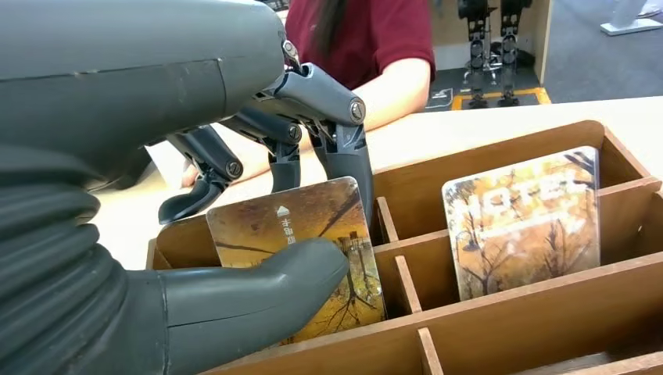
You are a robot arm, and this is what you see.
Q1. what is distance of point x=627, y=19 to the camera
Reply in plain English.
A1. In camera coordinates, point x=627, y=19 has a depth of 252.5 centimetres.

